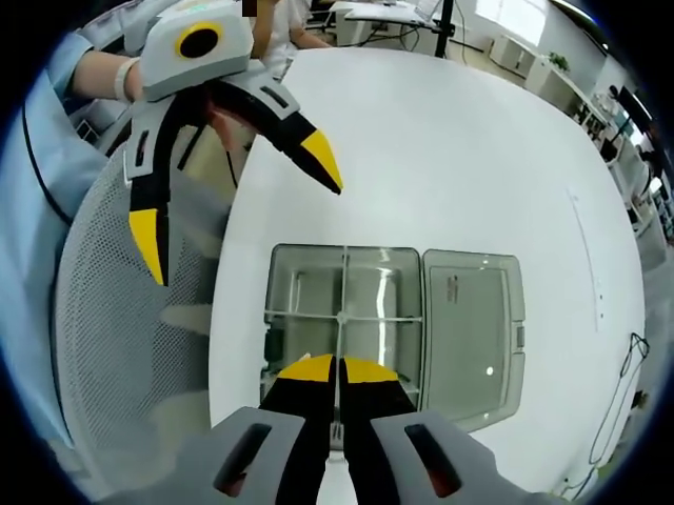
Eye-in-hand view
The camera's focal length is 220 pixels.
In this image, the depth of the point at (245, 392) is roughly 6.8 inches.
The point at (316, 295) lies at roughly 7.9 inches from the camera.
Between the point at (317, 342) and the point at (313, 233), the one lying at greater depth is the point at (313, 233).
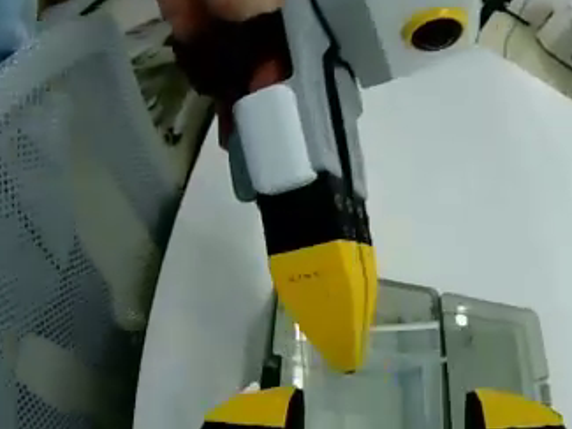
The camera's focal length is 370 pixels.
In this image, the depth of the point at (340, 138) is roughly 5.9 inches.
The point at (294, 257) lies at roughly 4.6 inches from the camera.
Between the point at (340, 139) and the point at (245, 255), the one lying at greater depth is the point at (245, 255).
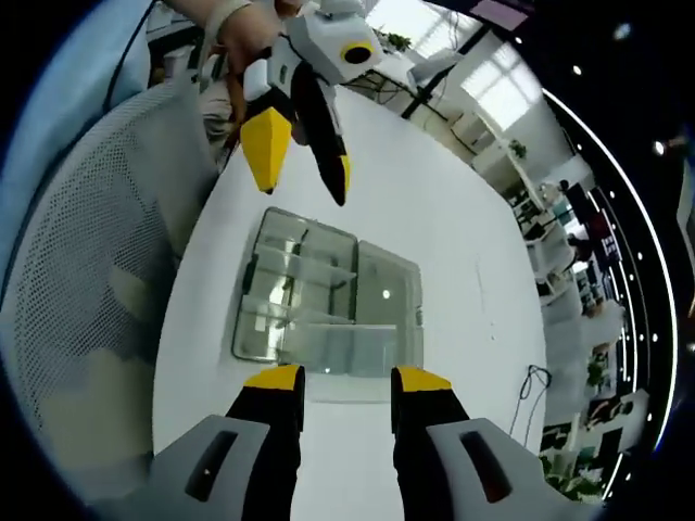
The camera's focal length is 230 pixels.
In this image, the depth of the point at (483, 406) is roughly 13.7 inches.
The point at (163, 353) lies at roughly 6.4 inches from the camera.
Between the point at (245, 348) and the point at (369, 142), the one lying at greater depth is the point at (369, 142).
